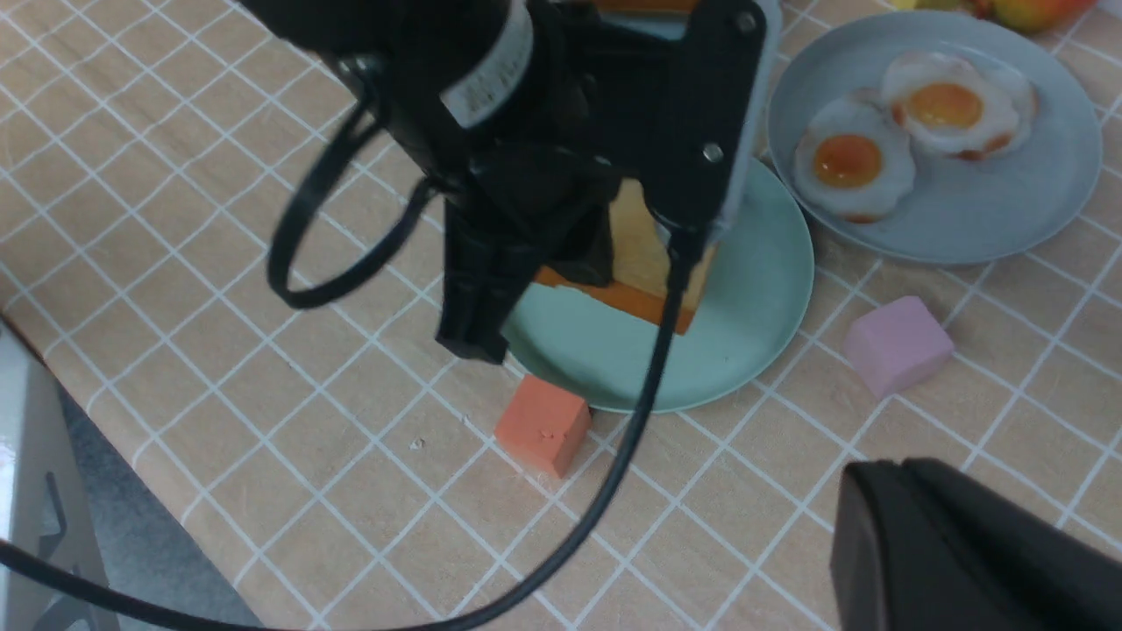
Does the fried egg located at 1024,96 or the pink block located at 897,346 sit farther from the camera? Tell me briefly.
The fried egg is more distant.
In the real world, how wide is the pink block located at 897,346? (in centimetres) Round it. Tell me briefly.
5cm wide.
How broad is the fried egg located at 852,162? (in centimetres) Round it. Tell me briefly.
About 7cm.
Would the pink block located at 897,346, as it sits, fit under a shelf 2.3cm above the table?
no
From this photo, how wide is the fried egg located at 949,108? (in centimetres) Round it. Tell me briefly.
Around 9cm across.
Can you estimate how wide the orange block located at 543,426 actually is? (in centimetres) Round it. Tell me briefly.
Looks like 4cm.
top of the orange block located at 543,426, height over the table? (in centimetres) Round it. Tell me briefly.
It reaches 3cm.
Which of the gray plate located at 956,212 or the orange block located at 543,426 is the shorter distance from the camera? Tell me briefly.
Looks like the orange block.
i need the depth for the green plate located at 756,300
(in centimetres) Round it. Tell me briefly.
Depth: 45cm.
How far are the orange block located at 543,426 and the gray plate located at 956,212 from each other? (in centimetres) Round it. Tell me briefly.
About 27cm.
